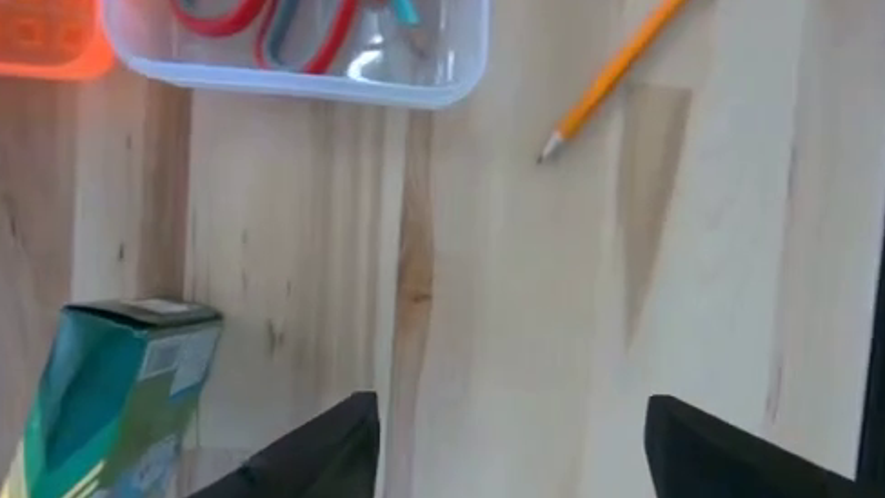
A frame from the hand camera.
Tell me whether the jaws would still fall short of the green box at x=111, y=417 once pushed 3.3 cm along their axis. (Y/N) Y
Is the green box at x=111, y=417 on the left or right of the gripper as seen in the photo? Left
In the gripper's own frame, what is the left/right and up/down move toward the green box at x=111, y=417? 11.8 cm left and 3.1 cm down
